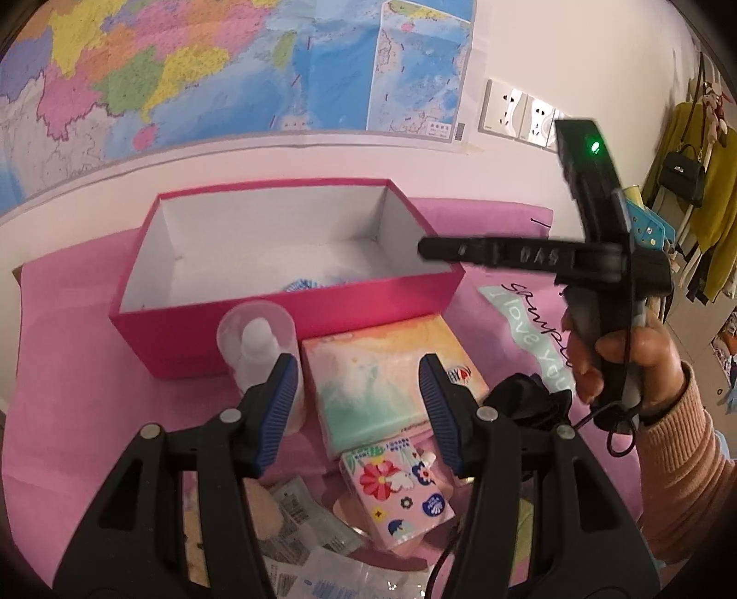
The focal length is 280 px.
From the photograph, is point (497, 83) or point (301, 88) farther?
point (497, 83)

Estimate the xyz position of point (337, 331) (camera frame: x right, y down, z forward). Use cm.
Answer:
(-1.5, 3.3, 22.0)

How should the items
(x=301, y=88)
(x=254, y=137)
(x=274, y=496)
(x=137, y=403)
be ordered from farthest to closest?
(x=254, y=137) → (x=301, y=88) → (x=137, y=403) → (x=274, y=496)

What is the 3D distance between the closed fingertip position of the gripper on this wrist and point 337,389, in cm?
5.8

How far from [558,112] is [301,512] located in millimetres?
653

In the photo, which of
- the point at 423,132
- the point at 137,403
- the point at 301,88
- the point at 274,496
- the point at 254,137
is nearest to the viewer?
the point at 274,496

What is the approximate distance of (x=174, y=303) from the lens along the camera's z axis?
0.875 ft

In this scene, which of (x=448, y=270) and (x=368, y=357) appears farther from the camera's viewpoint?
(x=448, y=270)

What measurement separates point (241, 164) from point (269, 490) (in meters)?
0.335

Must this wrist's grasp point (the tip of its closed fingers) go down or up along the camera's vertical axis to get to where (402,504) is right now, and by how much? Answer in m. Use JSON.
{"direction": "down", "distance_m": 0.096}

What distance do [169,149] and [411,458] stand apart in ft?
1.267

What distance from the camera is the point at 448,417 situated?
0.250ft

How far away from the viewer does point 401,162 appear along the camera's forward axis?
1.186 ft

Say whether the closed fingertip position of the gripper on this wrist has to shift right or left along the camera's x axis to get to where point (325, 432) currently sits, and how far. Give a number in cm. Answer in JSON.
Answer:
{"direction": "left", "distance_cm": 2.0}

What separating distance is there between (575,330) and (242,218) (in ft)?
1.086

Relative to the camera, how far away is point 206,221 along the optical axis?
10.99 inches

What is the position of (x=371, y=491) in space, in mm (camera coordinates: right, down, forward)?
(8, 123, 141)

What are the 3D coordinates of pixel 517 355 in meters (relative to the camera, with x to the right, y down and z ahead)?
(0.178, 0.074, 0.274)

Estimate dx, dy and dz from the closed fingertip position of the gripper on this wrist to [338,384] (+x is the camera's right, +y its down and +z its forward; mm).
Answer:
(-12, 28, 50)

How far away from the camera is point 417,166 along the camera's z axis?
371 millimetres

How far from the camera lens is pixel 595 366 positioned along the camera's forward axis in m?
0.132

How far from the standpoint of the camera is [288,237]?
0.338 m

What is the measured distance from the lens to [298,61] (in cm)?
22.9

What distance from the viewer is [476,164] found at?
391 mm

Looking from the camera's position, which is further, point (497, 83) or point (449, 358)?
point (497, 83)

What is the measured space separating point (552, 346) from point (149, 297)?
0.445m

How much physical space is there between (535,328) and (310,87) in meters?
0.395
